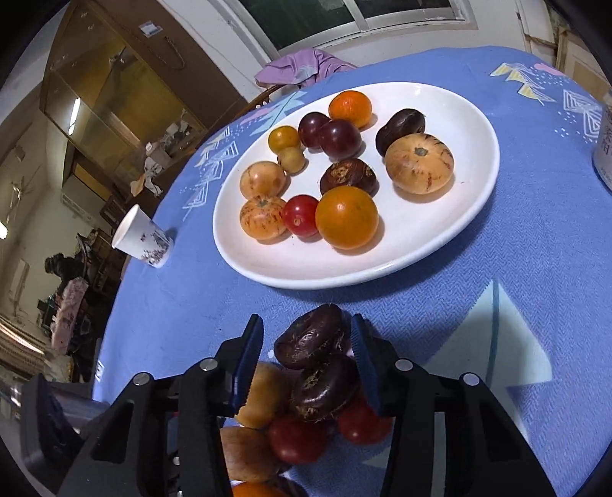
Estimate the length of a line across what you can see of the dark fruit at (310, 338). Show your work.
Real size ≈ 4.2 cm
Edge pixels: (274, 355), (347, 322)
Apparent size = sqrt((347 - 274)^2 + (355 - 322)^2) = 80 px
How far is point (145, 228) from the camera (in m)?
0.27
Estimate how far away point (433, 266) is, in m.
0.13
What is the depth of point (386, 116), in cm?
21.0
